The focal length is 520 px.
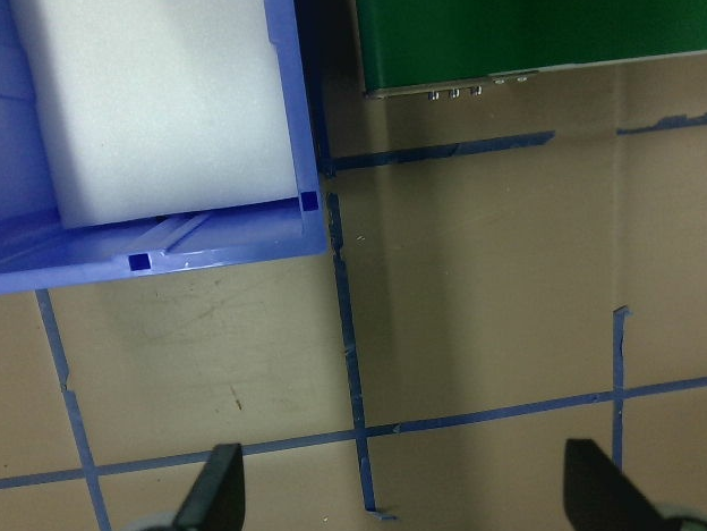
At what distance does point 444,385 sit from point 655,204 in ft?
0.710

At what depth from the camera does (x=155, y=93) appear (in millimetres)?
341

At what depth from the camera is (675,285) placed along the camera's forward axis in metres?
0.418

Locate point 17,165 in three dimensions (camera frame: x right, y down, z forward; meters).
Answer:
(-0.200, -0.060, 0.314)

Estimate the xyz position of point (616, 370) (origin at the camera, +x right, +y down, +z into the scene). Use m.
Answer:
(0.219, 0.087, 0.434)

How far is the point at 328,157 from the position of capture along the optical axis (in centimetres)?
38.2

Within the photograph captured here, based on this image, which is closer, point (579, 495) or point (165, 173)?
point (579, 495)

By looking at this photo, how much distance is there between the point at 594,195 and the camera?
15.64 inches

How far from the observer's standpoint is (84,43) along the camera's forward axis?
332mm

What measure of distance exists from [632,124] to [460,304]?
0.606 ft

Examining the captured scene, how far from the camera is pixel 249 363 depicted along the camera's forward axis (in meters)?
0.417

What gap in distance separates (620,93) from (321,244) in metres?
0.264

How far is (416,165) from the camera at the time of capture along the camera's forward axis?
386 mm

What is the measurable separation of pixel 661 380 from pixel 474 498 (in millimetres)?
188

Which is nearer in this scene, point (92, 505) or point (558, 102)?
point (558, 102)

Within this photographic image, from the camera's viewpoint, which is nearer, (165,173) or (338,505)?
(165,173)

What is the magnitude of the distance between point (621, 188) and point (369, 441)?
284 millimetres

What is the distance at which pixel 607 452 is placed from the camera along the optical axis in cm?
45.2

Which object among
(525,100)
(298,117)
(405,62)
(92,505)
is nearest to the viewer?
(298,117)

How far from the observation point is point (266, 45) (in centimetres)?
33.8

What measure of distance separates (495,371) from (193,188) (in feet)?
0.899

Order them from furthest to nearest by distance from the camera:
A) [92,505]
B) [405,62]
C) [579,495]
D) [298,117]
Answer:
[92,505], [405,62], [298,117], [579,495]

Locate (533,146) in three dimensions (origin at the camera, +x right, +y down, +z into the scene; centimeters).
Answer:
(13.3, -8.8, 38.6)
